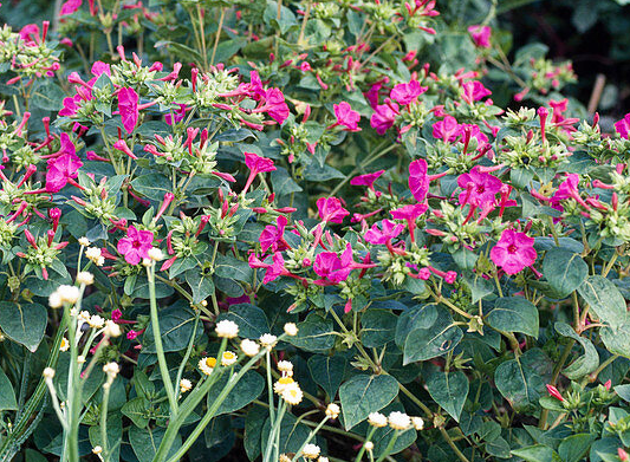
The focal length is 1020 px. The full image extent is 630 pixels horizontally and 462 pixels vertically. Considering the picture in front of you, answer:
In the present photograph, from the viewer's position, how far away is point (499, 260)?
1.53 metres

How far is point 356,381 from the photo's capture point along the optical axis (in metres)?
1.71

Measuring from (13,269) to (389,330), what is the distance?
25.8 inches

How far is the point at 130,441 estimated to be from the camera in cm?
176

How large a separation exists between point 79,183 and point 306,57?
652 mm

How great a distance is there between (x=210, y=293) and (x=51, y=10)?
206 centimetres

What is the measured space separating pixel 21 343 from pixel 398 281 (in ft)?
2.12

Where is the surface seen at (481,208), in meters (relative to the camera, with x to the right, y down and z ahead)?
(0.25, -0.03, 1.57)

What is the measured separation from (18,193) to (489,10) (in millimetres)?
1951

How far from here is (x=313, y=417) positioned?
2.02 m

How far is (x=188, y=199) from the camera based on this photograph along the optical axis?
1.74 metres

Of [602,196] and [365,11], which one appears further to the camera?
[365,11]

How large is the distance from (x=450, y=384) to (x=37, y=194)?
0.75 m

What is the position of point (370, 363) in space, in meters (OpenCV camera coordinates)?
(0.09, 0.22, 1.74)

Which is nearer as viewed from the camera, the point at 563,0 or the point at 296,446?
the point at 296,446

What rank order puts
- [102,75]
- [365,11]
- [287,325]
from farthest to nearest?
[365,11], [102,75], [287,325]

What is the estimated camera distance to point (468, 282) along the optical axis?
1562mm

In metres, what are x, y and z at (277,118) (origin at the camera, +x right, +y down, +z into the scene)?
(-0.07, -0.20, 1.83)

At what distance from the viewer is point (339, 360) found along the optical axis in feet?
5.93

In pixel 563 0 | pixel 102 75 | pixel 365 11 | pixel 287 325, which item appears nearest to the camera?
pixel 287 325

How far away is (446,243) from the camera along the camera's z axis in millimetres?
1535

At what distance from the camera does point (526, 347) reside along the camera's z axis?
1888 mm
